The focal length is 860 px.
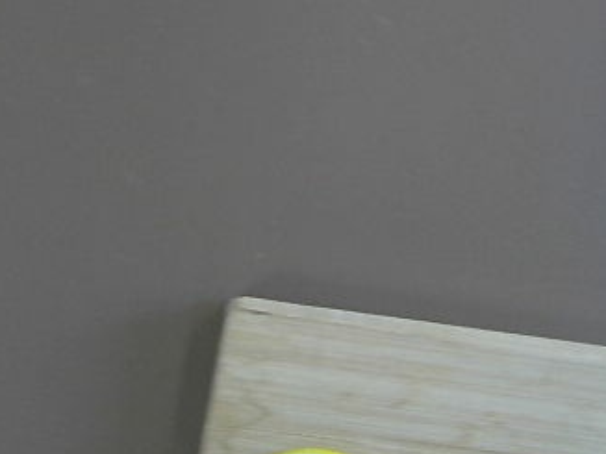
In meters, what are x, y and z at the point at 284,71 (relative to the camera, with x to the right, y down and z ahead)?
(-0.007, -0.055, 0.301)

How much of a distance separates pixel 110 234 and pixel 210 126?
0.167ft

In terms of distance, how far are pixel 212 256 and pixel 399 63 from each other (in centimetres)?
9.5

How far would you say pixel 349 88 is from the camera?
30.3 centimetres

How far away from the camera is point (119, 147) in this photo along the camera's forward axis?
0.30 meters

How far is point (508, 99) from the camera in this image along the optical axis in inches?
12.10

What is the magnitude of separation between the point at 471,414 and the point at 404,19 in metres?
0.14

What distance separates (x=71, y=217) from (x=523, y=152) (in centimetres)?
16.2

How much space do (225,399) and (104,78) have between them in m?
0.12

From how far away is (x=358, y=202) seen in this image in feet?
1.01

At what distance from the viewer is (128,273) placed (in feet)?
1.00

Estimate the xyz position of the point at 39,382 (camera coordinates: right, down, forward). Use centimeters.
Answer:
(-9.1, 5.3, 30.7)

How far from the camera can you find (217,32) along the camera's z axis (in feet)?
0.98

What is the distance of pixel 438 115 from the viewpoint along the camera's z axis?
12.06 inches

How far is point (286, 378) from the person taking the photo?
0.29 m

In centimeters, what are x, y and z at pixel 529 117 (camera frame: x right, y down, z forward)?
(8.2, -4.0, 30.9)

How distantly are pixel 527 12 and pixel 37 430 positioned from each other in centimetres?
22.7

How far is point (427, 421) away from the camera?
11.82 inches
